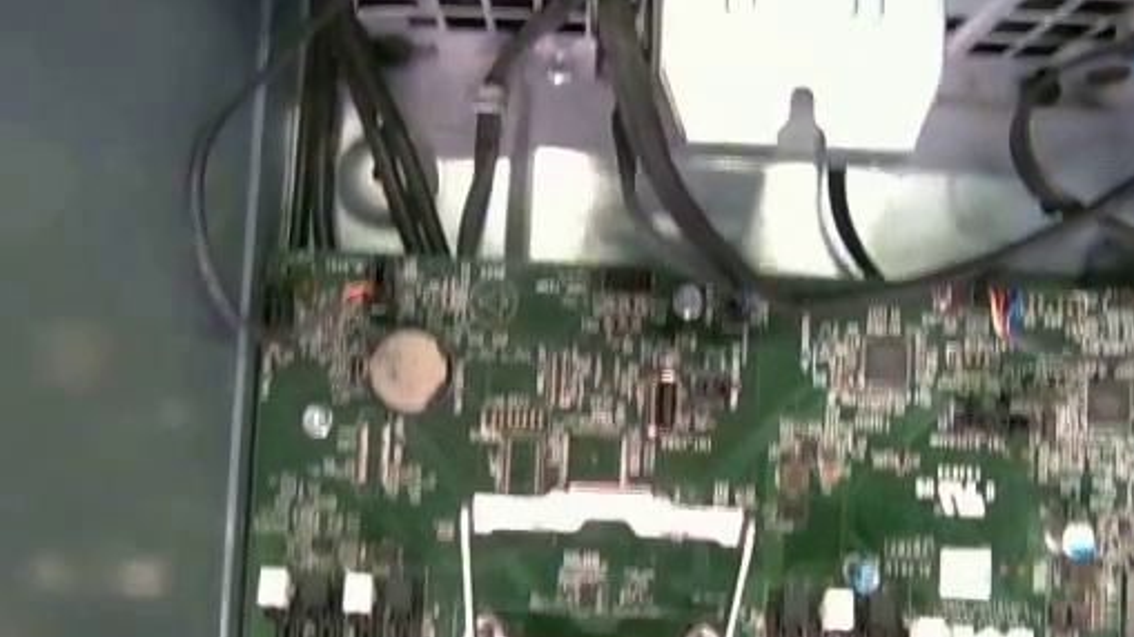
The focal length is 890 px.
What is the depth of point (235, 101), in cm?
20.1
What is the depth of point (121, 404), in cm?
16.8
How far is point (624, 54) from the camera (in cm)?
16.1
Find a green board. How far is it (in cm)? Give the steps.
Pixel: (587, 468)
Edge pixels: (249, 555), (1121, 594)
Apparent size = √((1121 - 249)² + (594 - 555)²) = 873 px
Real size ≈ 22.5 cm
Depth = focal length × real size / apparent size = 890 × 22.5 / 873 = 22.9 cm
